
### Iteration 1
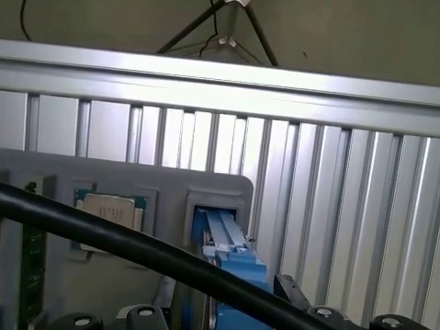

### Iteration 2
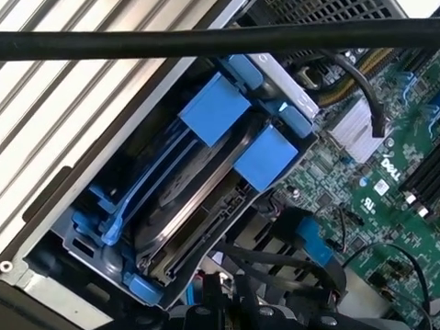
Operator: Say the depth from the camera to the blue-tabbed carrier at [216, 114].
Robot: 162 mm
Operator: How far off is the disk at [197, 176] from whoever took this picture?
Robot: 182 mm
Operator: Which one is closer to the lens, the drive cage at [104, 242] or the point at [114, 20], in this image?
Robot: the drive cage at [104, 242]
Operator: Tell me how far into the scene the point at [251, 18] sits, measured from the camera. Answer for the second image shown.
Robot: 175 mm
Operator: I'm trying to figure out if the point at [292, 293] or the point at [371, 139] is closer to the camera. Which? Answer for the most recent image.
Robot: the point at [292, 293]
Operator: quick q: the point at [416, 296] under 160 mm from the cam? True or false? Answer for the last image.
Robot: false
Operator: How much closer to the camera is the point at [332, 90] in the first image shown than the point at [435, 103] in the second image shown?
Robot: 61 mm
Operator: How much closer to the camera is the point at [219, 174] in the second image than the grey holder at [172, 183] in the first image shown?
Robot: 95 mm
